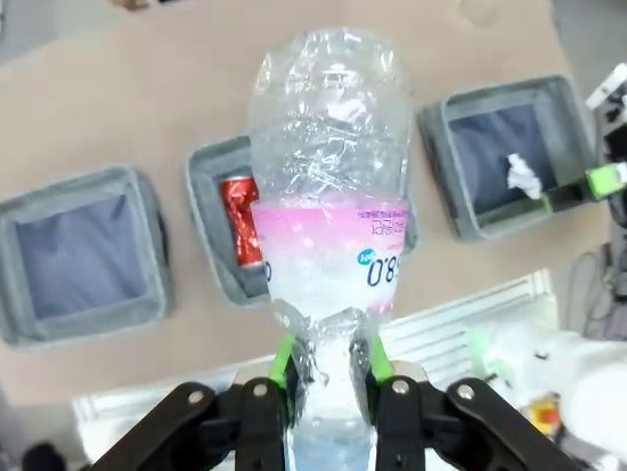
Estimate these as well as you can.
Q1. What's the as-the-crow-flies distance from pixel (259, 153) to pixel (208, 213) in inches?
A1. 18.8

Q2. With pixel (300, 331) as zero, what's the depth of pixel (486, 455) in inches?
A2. -1.1

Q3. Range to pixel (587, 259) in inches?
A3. 65.6

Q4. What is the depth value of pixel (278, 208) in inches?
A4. 4.3

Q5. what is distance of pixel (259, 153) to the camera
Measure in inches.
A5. 4.4

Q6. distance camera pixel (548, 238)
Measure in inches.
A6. 26.4

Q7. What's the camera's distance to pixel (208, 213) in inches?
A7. 22.5

